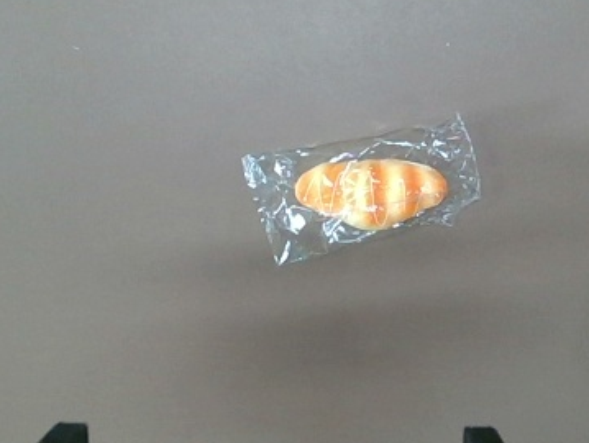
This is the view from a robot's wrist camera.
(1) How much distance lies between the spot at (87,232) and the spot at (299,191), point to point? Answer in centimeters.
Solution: Roughly 20.0 centimetres in a straight line.
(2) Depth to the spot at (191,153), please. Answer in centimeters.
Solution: I'd estimate 56.9 centimetres.
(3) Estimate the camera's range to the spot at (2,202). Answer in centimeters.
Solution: Roughly 58.9 centimetres.
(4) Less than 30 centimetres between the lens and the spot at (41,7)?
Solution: Nope
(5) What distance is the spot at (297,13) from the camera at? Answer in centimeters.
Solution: Looks like 54.1 centimetres.
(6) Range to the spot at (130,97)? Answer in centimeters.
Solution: The camera is 56.3 centimetres from the spot at (130,97).
